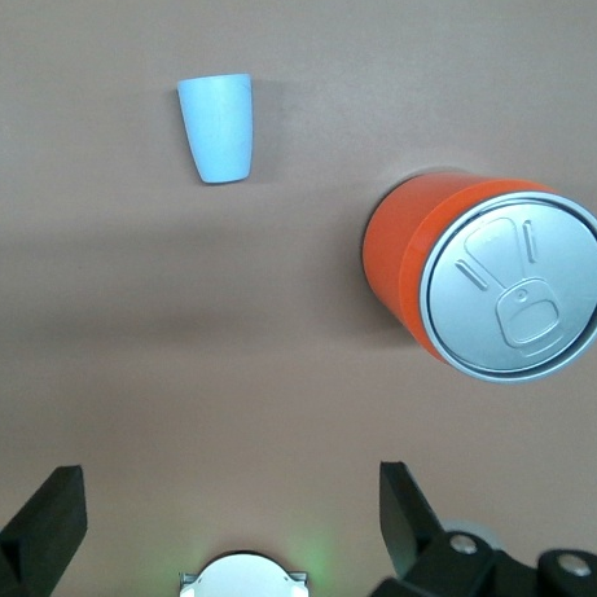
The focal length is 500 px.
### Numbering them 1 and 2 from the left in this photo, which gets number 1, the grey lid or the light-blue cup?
the light-blue cup

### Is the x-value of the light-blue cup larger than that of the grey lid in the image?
no

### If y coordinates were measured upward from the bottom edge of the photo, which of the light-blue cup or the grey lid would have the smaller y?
the grey lid

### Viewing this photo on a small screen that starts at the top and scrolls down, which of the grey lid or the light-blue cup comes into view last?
the grey lid

